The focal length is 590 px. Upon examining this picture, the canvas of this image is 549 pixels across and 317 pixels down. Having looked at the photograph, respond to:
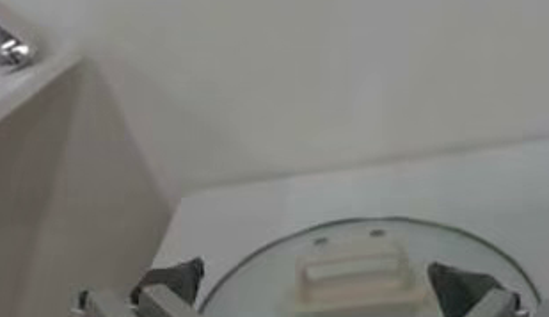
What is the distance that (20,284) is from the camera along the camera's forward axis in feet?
2.710

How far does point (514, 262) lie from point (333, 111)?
0.908 feet

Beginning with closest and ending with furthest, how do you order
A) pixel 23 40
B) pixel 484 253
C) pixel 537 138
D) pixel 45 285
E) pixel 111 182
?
pixel 484 253 → pixel 23 40 → pixel 537 138 → pixel 111 182 → pixel 45 285

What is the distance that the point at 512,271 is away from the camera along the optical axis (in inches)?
19.05

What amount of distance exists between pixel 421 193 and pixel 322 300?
0.697 ft

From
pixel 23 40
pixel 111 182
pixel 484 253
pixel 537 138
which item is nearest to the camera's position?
pixel 484 253

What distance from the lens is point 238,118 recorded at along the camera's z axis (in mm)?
702

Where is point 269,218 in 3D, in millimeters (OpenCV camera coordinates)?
(-5, 64, 638)

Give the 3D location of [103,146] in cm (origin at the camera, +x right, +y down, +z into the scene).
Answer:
(-21.1, -1.5, 73.2)

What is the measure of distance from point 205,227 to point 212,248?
48mm

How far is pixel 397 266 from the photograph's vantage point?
44.9cm

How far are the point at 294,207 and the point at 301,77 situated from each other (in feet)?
0.489

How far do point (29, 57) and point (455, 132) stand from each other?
1.580 ft

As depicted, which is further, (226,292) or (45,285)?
(45,285)

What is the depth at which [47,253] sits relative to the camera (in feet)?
2.633

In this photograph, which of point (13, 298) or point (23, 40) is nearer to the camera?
point (23, 40)

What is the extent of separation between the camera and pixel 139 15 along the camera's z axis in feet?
2.164

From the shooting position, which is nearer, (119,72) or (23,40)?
(23,40)

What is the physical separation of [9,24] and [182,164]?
0.821 ft

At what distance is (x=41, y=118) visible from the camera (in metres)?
0.722

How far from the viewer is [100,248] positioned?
2.606 ft

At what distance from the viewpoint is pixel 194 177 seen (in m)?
0.740

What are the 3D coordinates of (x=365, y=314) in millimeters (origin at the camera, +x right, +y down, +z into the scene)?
(72, 122, 467)
